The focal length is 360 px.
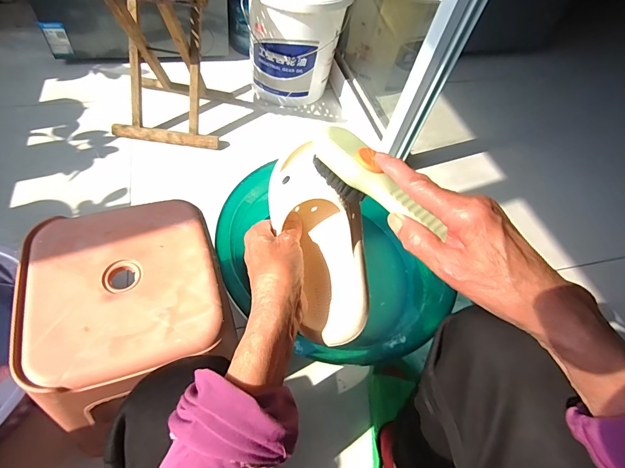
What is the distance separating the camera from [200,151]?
989mm

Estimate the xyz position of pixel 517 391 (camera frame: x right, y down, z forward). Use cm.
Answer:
(16.6, 13.0, 32.5)

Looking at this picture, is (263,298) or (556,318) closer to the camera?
(556,318)

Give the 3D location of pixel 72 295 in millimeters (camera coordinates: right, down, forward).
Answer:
(-304, 78, 428)

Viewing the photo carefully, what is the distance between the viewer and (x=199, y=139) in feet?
3.245

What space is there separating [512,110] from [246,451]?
2.359m

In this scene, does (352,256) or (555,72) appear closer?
(352,256)

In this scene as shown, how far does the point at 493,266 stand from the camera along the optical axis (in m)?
0.234

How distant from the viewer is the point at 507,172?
2214 mm

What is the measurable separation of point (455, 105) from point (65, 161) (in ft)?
6.919

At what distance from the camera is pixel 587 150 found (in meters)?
1.830

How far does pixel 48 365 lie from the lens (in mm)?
381

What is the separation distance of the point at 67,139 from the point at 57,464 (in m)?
0.796

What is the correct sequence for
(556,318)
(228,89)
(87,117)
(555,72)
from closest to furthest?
(556,318) → (87,117) → (228,89) → (555,72)

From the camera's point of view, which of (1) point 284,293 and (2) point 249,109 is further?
(2) point 249,109

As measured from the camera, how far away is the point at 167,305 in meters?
0.441

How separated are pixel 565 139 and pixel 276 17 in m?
1.651

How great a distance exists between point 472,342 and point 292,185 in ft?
0.746

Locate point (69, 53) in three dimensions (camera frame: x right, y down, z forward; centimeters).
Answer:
(-82.5, -61.2, 109.6)

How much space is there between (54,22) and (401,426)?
1.417 metres

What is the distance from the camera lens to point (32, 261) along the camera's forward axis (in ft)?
1.433

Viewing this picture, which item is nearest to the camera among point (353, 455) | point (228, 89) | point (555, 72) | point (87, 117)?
point (353, 455)

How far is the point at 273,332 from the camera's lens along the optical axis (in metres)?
0.264
